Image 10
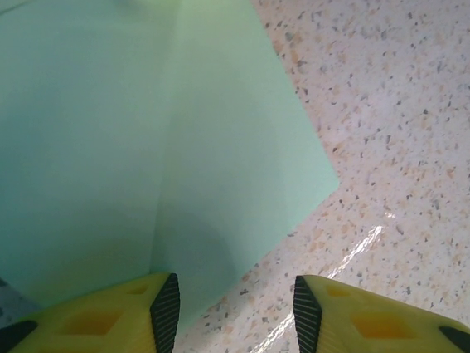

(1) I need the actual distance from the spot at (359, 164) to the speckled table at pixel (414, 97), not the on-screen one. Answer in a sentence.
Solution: It's about 42 mm.
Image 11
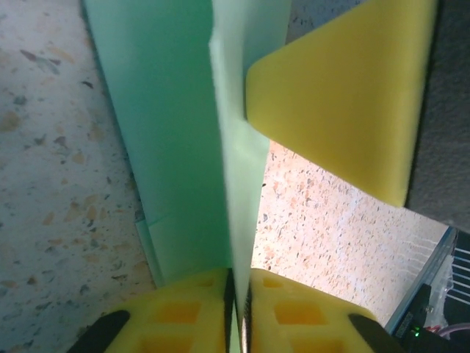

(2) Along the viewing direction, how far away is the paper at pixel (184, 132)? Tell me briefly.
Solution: Close to 71 mm.
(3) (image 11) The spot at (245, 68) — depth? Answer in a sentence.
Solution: Its depth is about 69 mm.
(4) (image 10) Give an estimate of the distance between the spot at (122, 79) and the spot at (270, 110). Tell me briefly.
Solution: approx 46 mm
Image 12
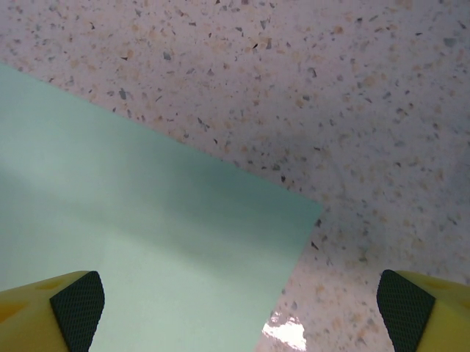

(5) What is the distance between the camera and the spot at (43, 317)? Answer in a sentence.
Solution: It's roughly 67 mm from the lens.
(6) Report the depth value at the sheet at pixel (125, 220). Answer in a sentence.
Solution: It's about 135 mm away.
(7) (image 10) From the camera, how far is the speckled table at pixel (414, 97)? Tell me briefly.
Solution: Looks like 136 mm.
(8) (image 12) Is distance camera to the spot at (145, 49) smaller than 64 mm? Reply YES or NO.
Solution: NO
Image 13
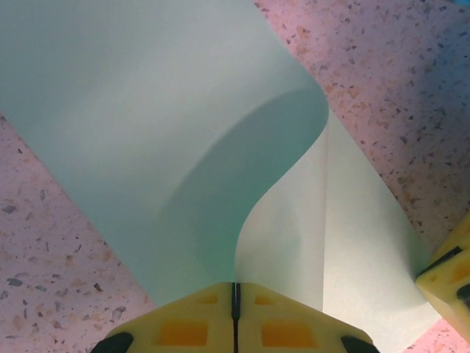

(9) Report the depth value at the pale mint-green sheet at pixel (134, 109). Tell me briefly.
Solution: Depth: 116 mm.
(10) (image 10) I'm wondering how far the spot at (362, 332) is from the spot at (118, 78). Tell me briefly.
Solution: Roughly 84 mm.
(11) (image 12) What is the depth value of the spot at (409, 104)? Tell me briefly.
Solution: Looks like 115 mm.
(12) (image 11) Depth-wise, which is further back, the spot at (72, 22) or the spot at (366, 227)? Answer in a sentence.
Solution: The farther one is the spot at (366, 227).
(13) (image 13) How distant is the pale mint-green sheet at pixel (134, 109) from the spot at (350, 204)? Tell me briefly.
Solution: Straight line: 88 mm.
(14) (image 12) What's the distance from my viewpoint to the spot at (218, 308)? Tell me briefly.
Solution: 132 mm from the camera.
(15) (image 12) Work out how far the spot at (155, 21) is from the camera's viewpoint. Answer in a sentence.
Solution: The camera is 126 mm from the spot at (155, 21).
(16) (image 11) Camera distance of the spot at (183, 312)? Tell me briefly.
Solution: Looks like 66 mm.
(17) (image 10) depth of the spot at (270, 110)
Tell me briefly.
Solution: Roughly 105 mm from the viewpoint.
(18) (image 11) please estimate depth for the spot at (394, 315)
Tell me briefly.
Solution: Looks like 321 mm.
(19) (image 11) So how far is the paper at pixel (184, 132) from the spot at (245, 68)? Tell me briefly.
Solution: Approximately 22 mm.
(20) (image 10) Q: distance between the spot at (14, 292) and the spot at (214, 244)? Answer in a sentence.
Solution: It comes to 53 mm.
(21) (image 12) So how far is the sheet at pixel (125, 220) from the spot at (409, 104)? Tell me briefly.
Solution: About 134 mm.
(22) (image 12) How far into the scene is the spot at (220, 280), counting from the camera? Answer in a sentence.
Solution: It's 131 mm away.
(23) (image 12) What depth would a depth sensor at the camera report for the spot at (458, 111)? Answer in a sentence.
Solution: It's roughly 113 mm from the lens.
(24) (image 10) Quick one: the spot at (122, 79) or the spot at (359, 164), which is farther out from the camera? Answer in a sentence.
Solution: The spot at (359, 164) is the farther one.
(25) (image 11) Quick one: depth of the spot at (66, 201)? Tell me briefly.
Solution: 66 mm or so.
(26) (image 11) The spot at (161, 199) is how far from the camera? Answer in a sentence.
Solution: That's 76 mm.
